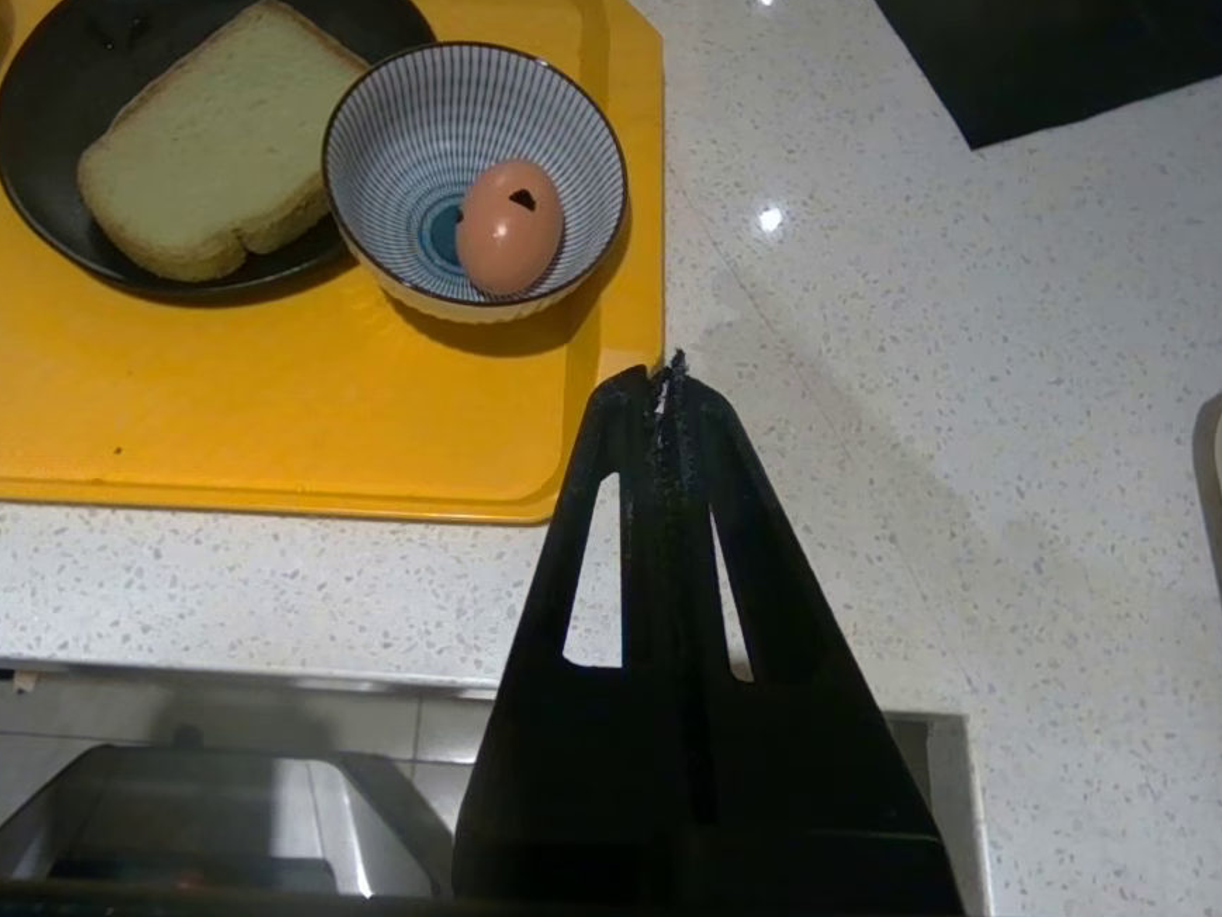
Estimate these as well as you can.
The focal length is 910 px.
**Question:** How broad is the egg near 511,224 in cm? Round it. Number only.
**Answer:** 4

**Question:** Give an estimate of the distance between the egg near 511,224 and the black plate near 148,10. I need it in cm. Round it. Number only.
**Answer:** 24

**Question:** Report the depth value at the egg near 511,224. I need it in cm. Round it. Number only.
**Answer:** 34

